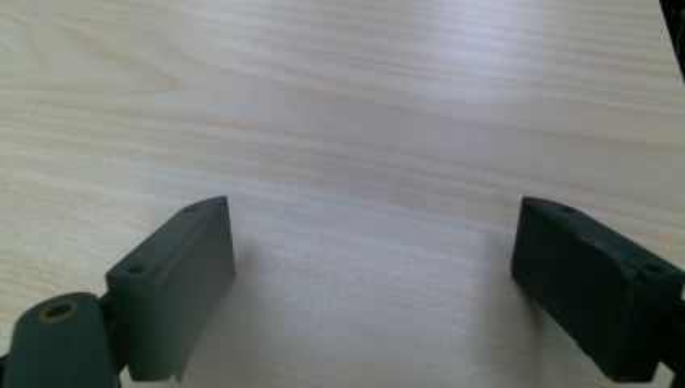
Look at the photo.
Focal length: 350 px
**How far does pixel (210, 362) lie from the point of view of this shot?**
approx. 0.097 meters

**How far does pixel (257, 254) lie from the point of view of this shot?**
approx. 0.111 meters

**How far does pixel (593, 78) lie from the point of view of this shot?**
approx. 0.144 meters

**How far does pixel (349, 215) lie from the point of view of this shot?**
approx. 0.116 meters

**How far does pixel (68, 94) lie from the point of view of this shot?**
approx. 0.142 meters

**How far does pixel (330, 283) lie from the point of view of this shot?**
approx. 0.106 meters

